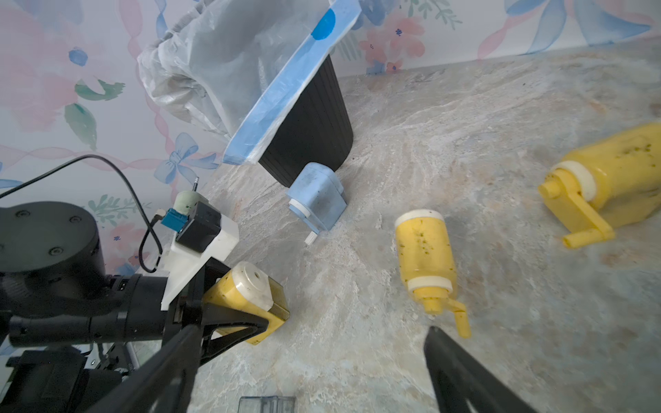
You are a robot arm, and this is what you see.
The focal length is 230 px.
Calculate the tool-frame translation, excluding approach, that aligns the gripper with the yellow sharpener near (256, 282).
left: 6.7 cm and down: 9.5 cm
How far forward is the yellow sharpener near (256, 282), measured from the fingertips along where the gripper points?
13.0 cm
